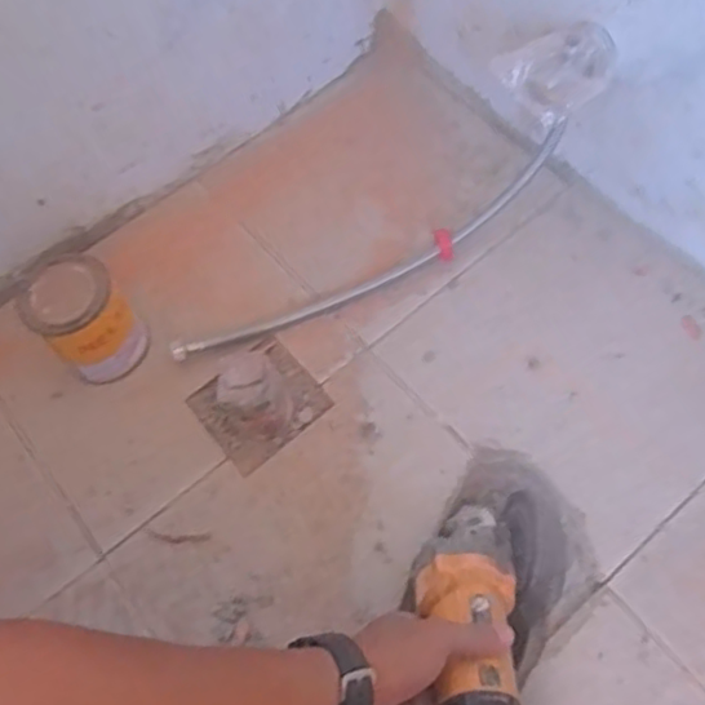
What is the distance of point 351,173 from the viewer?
0.842 m

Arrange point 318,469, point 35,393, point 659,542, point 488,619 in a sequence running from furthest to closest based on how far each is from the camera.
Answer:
point 35,393
point 318,469
point 659,542
point 488,619

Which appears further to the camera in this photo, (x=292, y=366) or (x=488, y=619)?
(x=292, y=366)

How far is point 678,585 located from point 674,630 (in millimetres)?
36

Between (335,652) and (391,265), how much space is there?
40.5cm

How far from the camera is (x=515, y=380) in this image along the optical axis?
2.350 feet

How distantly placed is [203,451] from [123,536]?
0.327ft

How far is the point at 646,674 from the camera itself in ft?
1.926

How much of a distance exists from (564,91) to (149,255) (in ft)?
1.471

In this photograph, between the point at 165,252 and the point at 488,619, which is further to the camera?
the point at 165,252

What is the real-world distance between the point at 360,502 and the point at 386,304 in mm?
203

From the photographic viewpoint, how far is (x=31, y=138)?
726mm

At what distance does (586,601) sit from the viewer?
61.7 centimetres

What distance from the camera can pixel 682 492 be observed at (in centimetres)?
64.8

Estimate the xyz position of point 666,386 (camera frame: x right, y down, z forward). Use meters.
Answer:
(0.285, 0.031, 0.692)

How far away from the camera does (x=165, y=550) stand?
2.294ft

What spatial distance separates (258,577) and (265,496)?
73 mm

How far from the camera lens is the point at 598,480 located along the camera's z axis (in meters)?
0.662

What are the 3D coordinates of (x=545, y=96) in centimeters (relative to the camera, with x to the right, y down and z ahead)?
(16.0, -21.2, 63.3)

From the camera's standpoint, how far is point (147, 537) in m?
0.701

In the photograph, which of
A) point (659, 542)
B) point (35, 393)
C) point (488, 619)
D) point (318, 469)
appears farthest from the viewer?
point (35, 393)

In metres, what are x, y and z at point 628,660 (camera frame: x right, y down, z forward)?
(0.213, 0.238, 0.593)

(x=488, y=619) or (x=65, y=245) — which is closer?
(x=488, y=619)
